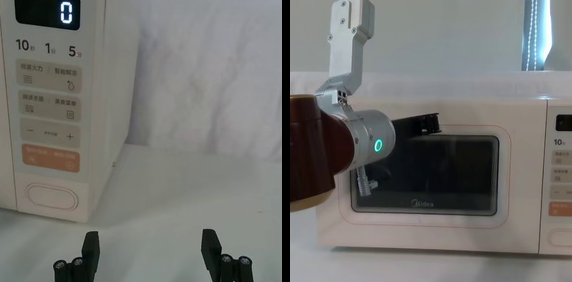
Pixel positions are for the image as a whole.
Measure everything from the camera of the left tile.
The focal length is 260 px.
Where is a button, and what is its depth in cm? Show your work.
Location: (53, 197)
Edges: (26, 193), (77, 201)
Size in pixels = sqrt((77 - 26)^2 + (201 - 193)^2) = 52 px
Real size: about 5.6 cm
Depth = focal length * real size / size in pixels = 260 * 5.6 / 52 = 28.0 cm
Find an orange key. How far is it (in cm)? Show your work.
Location: (50, 158)
Edges: (22, 153), (79, 162)
Size in pixels = sqrt((79 - 22)^2 + (162 - 153)^2) = 58 px
Real size: about 5.8 cm
Depth = focal length * real size / size in pixels = 260 * 5.8 / 58 = 26.0 cm
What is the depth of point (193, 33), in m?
0.515
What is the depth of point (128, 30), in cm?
32.7
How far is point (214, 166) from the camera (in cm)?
48.3
